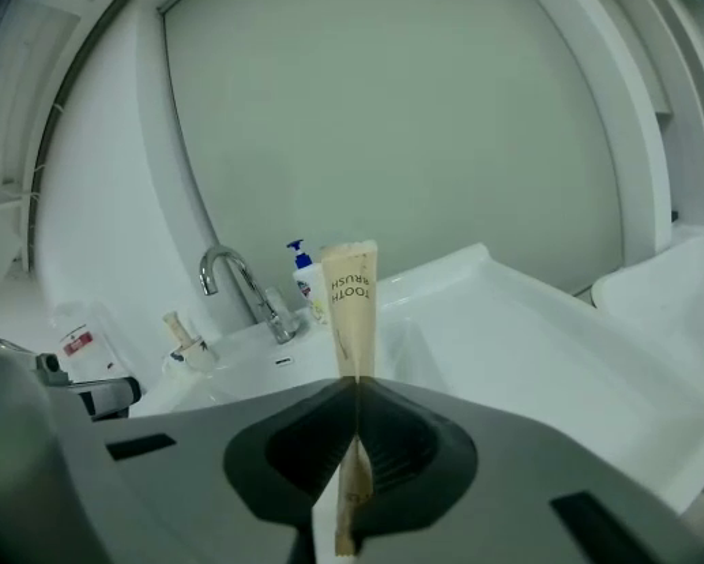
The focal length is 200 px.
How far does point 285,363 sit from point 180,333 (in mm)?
360

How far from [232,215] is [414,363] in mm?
674

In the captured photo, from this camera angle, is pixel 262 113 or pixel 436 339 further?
pixel 262 113

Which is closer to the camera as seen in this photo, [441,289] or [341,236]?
[441,289]

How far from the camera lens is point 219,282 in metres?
0.634

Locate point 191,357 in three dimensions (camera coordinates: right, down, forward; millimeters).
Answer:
(-454, 215, 487)

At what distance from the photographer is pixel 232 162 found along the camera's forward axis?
0.552 meters

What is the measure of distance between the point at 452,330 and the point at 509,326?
0.282ft

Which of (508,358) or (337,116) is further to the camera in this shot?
(337,116)

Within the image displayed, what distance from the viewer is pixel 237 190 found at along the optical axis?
1.902ft

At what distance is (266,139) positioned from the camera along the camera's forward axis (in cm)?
52.0

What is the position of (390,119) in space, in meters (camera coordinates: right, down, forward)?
(0.101, -0.450, 0.468)

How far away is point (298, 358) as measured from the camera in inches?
16.95

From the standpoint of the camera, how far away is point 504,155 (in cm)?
45.4

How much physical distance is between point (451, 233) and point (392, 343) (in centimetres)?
37.2

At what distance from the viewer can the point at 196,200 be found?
60.0cm

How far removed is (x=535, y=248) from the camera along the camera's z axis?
52.3cm
